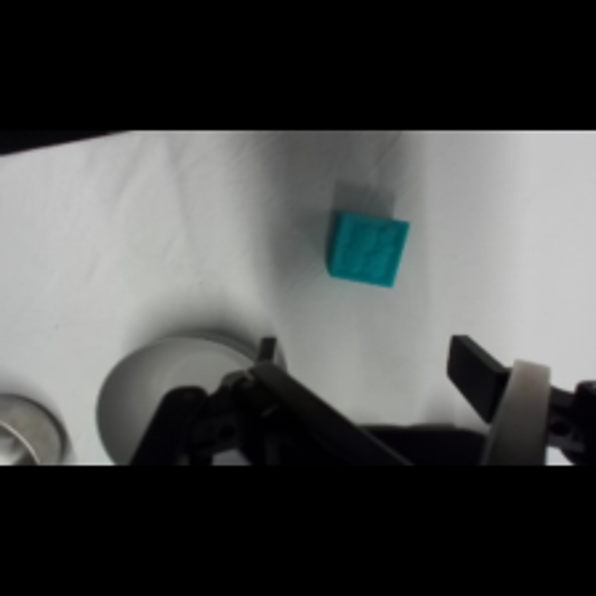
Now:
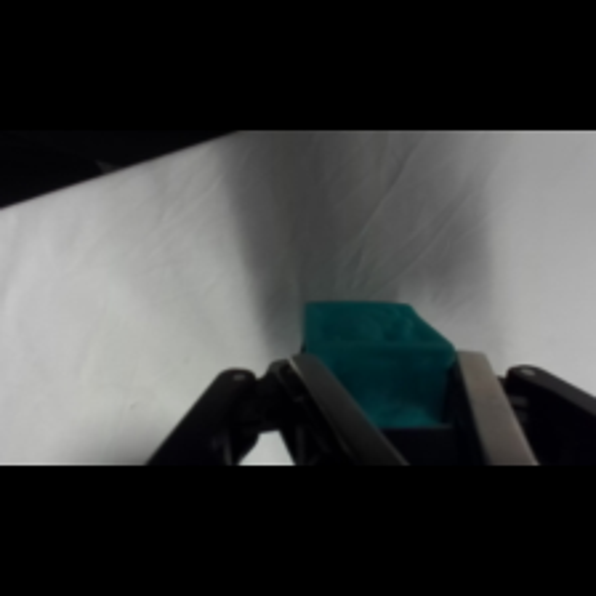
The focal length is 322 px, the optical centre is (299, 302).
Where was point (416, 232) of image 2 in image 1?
[400, 180]
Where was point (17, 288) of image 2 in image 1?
[131, 190]
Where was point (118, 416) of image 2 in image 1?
[189, 290]
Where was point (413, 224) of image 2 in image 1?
[399, 175]
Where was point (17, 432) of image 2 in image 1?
[112, 297]
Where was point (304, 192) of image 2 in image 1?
[335, 146]
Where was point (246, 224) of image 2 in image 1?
[295, 163]
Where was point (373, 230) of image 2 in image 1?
[375, 175]
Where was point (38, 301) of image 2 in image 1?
[145, 201]
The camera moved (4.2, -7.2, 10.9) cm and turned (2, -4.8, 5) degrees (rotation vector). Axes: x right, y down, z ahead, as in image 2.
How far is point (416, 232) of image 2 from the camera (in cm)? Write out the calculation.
Match in image 1: (400, 180)
Lens distortion: small
Without the rotation = (400, 180) rotated by (-2, 4.8, -5) degrees = (418, 180)
Disparity in y = 180 - 232 = -52 px
Pixels from centre = 180 - 302 = -122 px
Depth = (focal length * move down - pixels from centre * move ahead) / disparity = (322 * (-7.2) - (-122) * 10.9) / (-52) = (-2318.4 - (-1329.8)) / (-52) = -988.6 / (-52) = 19.0 cm
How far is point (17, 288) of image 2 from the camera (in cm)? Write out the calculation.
Match in image 1: (131, 190)
Lens distortion: small
Without the rotation = (131, 190) rotated by (-2, 4.8, -5) degrees = (157, 220)
Disparity in x = 157 - 17 = 140 px
Pixels from centre = 157 - 299 = -142 px
Depth = (focal length * move right - pixels from centre * move ahead) / disparity = (322 * 4.2 - (-142) * 10.9) / 140 = (1352.4 - (-1547.8)) / 140 = 2900.2 / 140 = 20.7 cm
